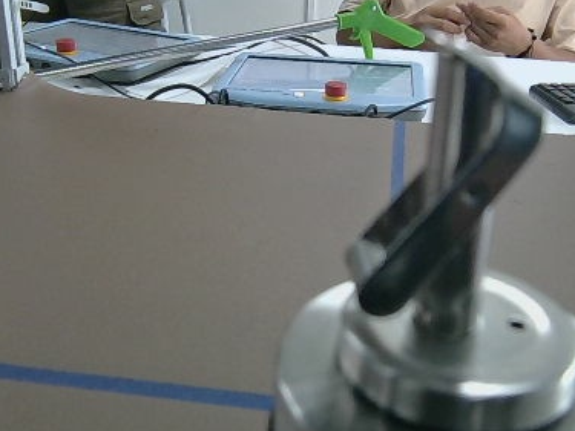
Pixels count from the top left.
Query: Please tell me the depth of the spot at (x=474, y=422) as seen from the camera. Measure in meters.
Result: The camera sees the spot at (x=474, y=422) at a depth of 0.089 meters.
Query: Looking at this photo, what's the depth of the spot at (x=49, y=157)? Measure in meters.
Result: Relative to the camera, the spot at (x=49, y=157) sits at a depth of 0.570 meters.
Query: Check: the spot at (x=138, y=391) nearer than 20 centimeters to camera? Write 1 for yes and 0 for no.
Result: 0
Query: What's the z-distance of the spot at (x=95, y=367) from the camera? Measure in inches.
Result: In this image, the depth of the spot at (x=95, y=367) is roughly 13.8 inches.
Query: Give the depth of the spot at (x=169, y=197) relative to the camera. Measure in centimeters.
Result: From where the picture was taken, the spot at (x=169, y=197) is about 51.4 centimeters away.
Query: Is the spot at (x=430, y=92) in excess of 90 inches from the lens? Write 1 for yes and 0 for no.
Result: 0
